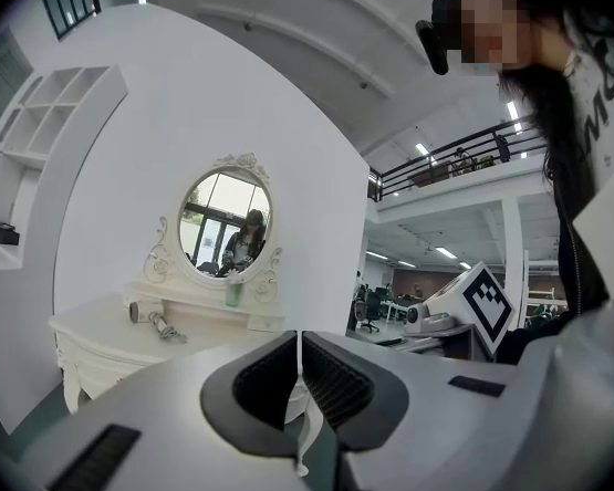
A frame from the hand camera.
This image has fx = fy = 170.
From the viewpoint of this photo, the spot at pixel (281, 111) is 875 mm away.
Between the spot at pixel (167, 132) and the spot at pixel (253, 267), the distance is 835 mm.
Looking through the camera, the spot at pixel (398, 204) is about 2840 mm away.
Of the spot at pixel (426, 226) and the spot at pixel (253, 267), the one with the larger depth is the spot at pixel (426, 226).
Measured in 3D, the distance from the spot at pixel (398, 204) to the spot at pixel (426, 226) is 787 mm.
